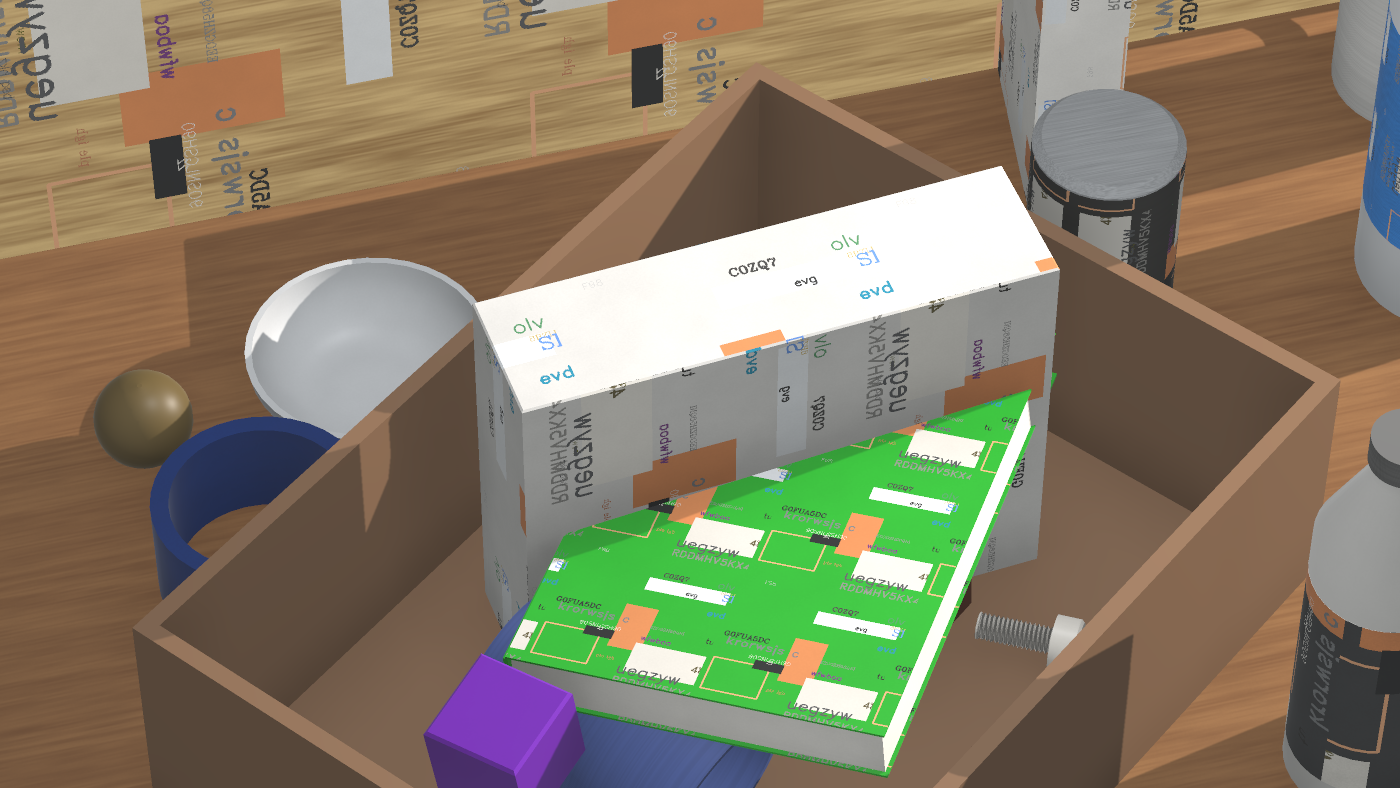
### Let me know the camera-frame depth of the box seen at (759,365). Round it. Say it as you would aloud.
two hundred one centimetres

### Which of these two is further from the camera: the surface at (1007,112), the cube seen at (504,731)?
the surface at (1007,112)

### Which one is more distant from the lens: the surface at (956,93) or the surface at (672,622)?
the surface at (956,93)

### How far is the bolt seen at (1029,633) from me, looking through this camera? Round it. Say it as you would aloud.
two hundred twelve centimetres

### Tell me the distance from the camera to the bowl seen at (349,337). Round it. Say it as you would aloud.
two hundred twenty-five centimetres

